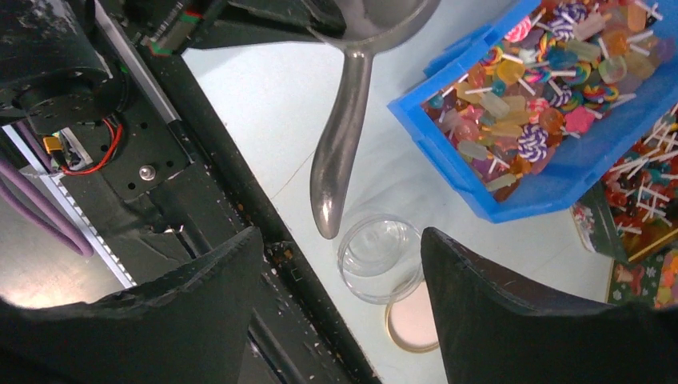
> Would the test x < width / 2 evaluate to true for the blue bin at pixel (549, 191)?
no
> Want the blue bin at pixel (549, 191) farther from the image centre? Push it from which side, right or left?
left
